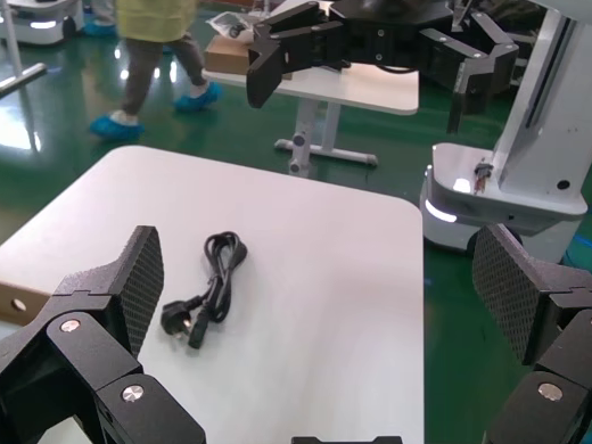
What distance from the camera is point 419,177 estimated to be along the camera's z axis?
2332mm

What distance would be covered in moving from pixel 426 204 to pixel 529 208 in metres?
0.35

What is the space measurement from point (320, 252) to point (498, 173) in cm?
116.4

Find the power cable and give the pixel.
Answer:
(214, 289)

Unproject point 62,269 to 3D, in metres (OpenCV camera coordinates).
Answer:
(-0.312, 0.063, 0.651)

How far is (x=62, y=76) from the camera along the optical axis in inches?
116.08

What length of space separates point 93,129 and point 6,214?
2.403 ft

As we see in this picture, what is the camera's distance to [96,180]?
0.83m

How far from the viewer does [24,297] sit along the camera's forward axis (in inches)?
21.43

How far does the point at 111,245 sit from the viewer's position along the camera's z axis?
698 millimetres

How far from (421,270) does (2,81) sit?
9.433ft

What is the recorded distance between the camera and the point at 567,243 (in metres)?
1.63

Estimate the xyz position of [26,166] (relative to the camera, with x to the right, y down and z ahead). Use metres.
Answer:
(-1.171, -0.240, 2.108)

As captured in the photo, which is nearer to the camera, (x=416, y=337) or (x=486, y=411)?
(x=416, y=337)

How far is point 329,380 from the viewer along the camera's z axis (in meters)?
0.55

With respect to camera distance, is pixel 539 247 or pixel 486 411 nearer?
pixel 486 411

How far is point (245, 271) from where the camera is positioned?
26.89 inches

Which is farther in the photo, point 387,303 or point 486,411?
point 486,411
